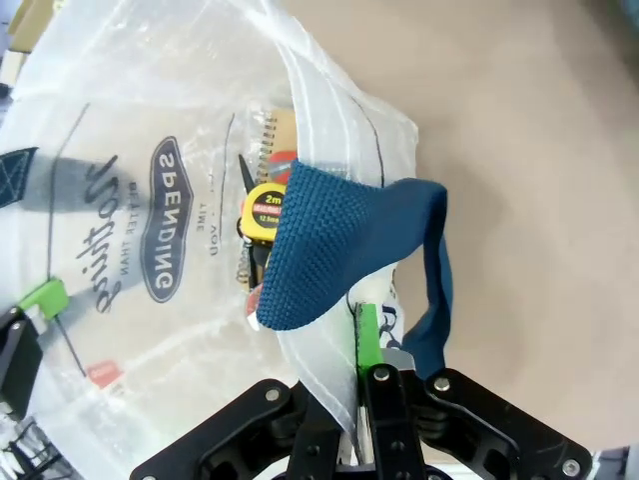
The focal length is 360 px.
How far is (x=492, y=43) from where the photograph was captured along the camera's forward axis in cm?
29.6

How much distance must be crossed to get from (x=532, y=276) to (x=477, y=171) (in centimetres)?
12.4

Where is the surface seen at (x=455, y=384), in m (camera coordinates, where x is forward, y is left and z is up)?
(0.096, -0.040, -0.040)

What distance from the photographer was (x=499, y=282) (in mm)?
343

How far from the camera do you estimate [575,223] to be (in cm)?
30.8

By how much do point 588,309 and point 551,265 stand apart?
74mm

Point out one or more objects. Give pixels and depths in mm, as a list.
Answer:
- yellow tape measure (265,205): 336 mm

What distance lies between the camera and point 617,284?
11.91 inches

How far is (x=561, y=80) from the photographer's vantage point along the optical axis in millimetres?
283

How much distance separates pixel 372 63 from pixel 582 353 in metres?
0.397

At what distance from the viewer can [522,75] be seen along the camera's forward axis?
0.967 feet

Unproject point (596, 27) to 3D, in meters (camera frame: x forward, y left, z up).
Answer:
(0.253, -0.299, 0.238)

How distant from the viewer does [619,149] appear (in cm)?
27.7

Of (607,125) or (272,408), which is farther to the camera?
(607,125)

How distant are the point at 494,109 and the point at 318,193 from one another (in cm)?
31.2

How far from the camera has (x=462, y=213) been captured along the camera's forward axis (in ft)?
1.120

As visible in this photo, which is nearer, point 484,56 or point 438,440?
point 438,440

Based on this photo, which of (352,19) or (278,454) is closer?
(278,454)
